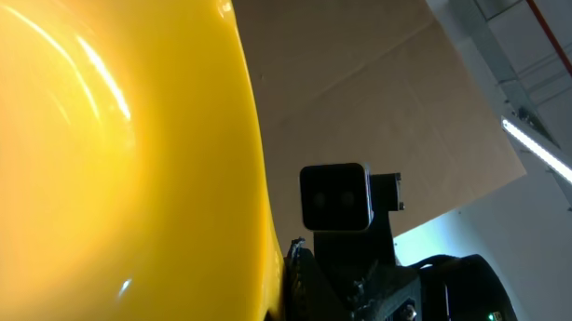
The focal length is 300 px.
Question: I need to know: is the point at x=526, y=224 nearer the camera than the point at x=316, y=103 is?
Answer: no

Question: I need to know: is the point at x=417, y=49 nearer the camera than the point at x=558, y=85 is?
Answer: yes

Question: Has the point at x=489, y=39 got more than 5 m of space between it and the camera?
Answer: no

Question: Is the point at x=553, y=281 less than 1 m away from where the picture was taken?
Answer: no

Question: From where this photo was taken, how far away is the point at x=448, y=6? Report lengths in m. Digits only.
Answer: 2.47

